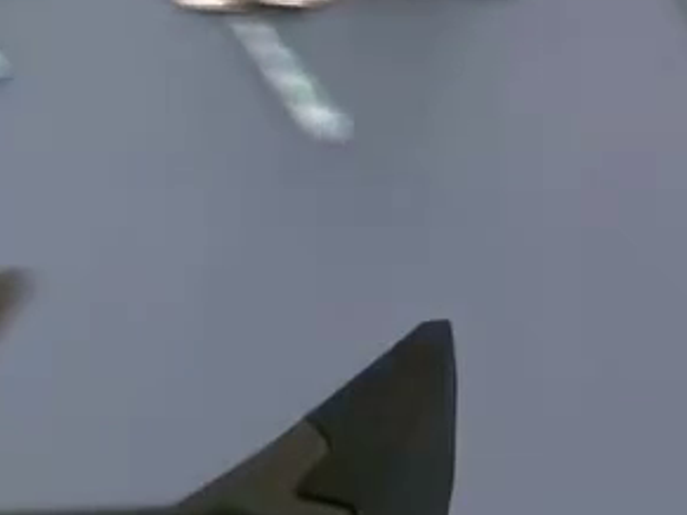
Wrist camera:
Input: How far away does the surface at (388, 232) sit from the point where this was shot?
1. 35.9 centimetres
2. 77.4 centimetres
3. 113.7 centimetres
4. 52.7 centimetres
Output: 1
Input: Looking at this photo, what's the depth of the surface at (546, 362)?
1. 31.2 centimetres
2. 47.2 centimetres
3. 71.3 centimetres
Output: 1
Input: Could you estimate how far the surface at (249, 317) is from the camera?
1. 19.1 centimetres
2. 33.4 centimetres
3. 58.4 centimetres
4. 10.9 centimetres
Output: 2
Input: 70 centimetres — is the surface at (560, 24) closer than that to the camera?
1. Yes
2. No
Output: 1
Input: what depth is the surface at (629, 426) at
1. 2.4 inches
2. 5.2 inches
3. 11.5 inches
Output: 3
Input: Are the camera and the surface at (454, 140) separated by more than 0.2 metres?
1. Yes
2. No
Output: 1
